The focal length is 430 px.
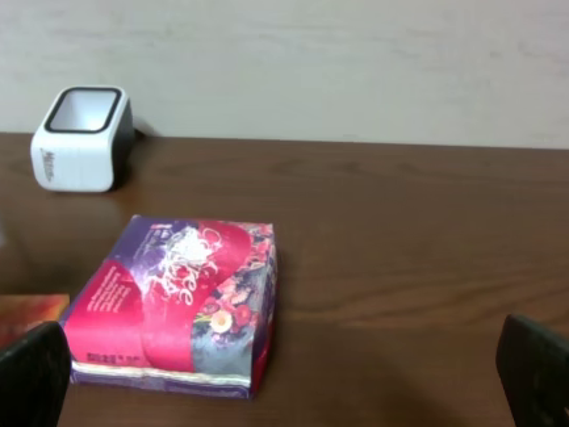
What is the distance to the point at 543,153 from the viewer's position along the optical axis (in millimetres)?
582

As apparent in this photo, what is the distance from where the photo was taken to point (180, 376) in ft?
0.79

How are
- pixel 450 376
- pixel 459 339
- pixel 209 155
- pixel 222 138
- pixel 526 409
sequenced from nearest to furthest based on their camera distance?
pixel 526 409 < pixel 450 376 < pixel 459 339 < pixel 209 155 < pixel 222 138

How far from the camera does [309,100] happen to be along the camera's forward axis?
564 mm

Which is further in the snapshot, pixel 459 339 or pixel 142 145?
pixel 142 145

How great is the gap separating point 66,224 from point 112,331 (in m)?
0.22

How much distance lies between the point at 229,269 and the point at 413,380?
13.7 cm

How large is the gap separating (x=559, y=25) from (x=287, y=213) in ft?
1.34

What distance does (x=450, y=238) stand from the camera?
15.98 inches

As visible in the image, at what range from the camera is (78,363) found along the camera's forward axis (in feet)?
0.79

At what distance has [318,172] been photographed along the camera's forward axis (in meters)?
0.51

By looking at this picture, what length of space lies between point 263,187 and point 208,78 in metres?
0.18

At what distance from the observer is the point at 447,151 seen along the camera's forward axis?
1.882 ft

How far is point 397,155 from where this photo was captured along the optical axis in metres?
0.56

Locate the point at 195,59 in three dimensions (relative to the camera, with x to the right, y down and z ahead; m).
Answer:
(-0.114, -0.196, 0.536)

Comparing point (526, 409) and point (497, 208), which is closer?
point (526, 409)

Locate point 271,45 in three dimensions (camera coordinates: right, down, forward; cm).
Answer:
(-1.7, -21.0, 52.7)

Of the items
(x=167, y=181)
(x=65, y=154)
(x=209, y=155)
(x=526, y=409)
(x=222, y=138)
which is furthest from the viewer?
(x=222, y=138)

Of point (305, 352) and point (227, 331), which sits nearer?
point (227, 331)

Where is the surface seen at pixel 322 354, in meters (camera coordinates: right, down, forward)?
(0.026, 0.095, 0.291)

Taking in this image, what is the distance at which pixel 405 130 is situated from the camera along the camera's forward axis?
1.919ft

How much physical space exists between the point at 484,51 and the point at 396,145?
0.16 meters

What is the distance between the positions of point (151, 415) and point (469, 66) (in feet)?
1.72
